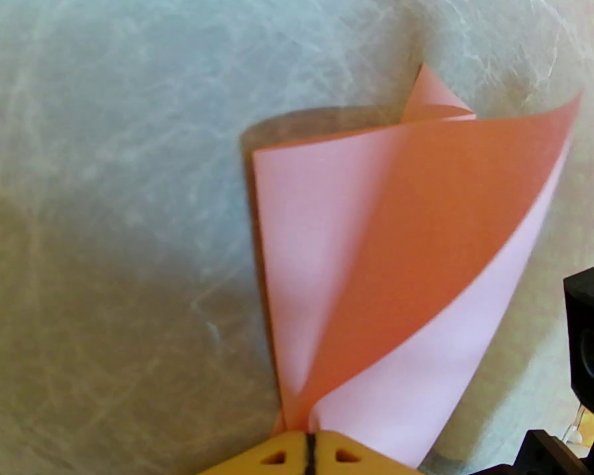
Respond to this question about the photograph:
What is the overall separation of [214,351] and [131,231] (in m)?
0.027

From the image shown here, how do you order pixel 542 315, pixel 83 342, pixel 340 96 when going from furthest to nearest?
1. pixel 542 315
2. pixel 340 96
3. pixel 83 342

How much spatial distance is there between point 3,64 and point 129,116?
0.021 metres

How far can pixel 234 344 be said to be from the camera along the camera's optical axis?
0.079 meters

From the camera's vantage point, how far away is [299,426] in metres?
0.090

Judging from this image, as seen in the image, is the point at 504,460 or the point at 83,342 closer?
the point at 83,342

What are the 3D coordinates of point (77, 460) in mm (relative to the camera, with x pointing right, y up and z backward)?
(-36, -37, -60)

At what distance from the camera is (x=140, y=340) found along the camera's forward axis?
2.59 inches

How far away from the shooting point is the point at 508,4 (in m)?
0.141

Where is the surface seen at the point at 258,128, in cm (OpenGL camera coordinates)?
(-0.7, 1.9, -7.5)

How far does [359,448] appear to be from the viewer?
0.079 metres

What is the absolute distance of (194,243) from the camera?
0.070 metres

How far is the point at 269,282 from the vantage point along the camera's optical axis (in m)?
0.081

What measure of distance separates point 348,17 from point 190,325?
0.223 feet

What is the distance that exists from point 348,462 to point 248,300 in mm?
36

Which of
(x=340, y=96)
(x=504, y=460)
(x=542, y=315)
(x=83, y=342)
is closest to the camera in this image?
(x=83, y=342)

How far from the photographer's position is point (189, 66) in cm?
6.4

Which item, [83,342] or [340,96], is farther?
[340,96]

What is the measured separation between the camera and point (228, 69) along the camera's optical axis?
0.225 ft

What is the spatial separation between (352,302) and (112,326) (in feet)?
0.163

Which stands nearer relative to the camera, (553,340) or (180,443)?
(180,443)

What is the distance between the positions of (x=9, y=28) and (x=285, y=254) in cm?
6.0

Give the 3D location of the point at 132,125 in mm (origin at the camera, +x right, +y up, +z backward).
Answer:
(-24, 16, -60)
